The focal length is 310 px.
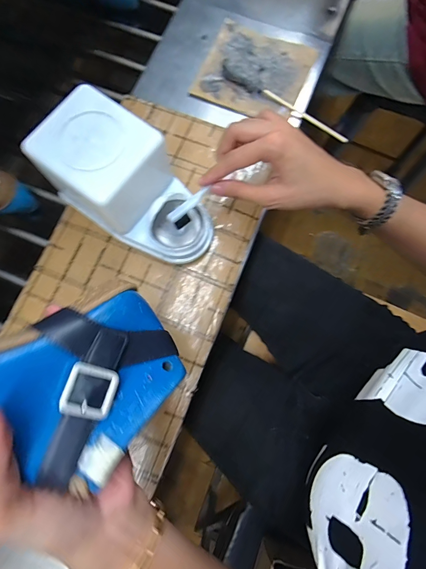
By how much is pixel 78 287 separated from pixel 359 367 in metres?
0.37

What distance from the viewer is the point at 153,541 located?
8.64 inches

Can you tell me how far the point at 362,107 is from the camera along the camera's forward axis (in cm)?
77.4

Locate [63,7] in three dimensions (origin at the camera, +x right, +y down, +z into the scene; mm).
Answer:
(-257, -475, 538)

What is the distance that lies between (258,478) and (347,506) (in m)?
0.27

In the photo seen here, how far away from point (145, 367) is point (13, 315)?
24.8 cm

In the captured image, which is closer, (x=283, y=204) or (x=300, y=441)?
(x=283, y=204)

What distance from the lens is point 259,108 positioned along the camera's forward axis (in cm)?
43.4

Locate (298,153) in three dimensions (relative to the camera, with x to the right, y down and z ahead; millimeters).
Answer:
(78, -120, 288)

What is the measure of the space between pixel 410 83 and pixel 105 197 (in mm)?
668

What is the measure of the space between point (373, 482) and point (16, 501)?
0.696ft

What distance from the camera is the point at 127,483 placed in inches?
8.48

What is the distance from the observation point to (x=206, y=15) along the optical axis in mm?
476

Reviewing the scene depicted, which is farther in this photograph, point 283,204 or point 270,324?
point 270,324

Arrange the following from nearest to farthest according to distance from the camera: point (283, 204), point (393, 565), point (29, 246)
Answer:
point (393, 565) → point (283, 204) → point (29, 246)

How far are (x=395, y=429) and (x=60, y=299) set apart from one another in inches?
13.93

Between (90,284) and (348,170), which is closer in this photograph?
(348,170)

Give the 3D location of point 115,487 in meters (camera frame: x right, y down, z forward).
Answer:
(-0.065, 0.134, 0.207)

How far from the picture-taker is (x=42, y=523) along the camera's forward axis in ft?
0.56

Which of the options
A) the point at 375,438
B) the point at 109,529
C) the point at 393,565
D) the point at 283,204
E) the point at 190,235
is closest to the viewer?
the point at 393,565

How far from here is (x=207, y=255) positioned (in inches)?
15.07

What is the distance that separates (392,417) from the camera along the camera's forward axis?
0.23 metres

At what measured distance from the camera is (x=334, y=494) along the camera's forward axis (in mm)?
219
